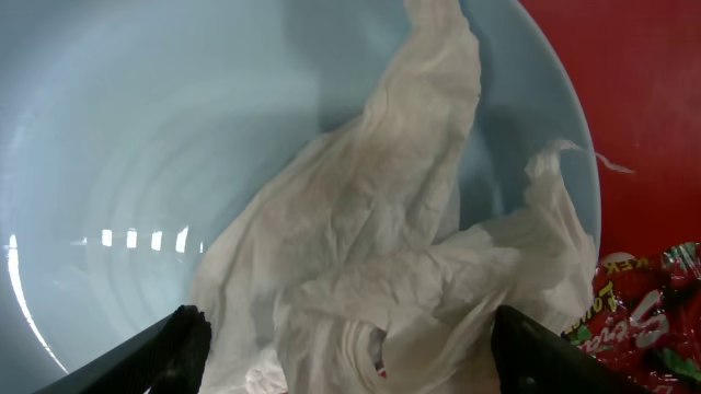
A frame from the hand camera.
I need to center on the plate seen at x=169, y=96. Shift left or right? Left.
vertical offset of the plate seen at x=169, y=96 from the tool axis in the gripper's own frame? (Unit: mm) 55 mm up.
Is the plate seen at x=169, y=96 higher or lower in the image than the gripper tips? Higher.
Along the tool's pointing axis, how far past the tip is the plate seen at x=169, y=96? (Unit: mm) 28 mm.
